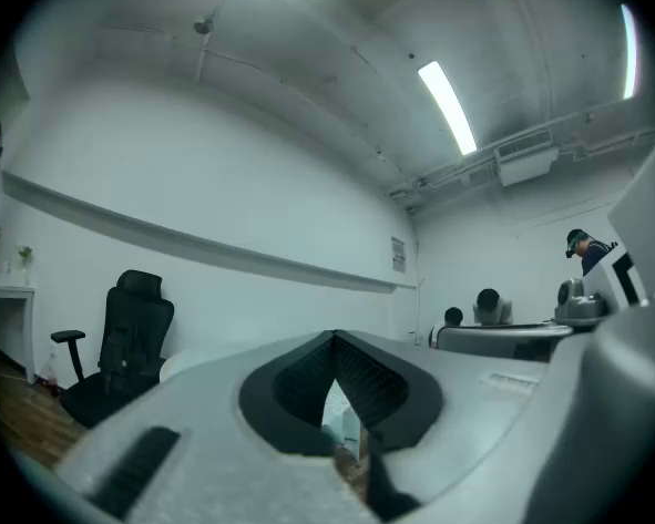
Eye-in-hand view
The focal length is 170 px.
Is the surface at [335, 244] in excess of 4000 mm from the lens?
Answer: No
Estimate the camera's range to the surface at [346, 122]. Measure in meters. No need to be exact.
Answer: 1.50 m
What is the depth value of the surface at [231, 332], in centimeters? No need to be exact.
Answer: 116 cm
